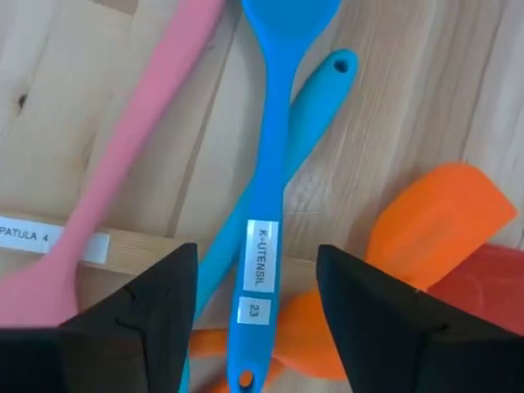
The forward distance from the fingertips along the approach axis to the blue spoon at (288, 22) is 6cm.
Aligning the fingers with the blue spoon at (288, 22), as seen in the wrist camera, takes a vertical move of 7cm up.
